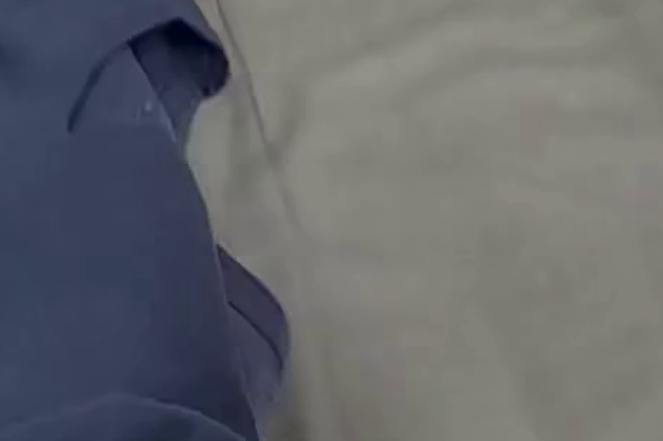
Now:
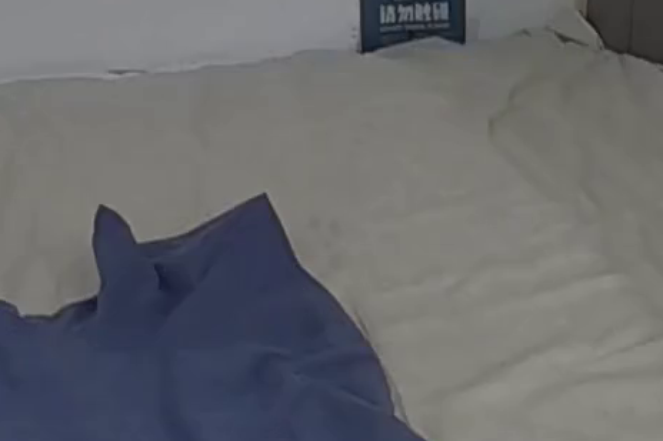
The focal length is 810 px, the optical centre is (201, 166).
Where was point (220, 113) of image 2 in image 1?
out of view
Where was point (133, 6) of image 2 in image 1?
out of view
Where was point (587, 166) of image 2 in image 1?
out of view
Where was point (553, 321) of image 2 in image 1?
out of view
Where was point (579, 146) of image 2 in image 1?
out of view
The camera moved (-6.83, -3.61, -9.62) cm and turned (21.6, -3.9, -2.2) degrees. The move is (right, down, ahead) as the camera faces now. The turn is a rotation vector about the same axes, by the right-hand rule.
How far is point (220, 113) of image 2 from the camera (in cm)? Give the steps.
Same point in image 1: out of view, so can't triangulate
Depth ≈ 95.2 cm
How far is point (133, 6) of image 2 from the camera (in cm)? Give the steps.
Same point in image 1: out of view, so can't triangulate
Depth ≈ 120.8 cm
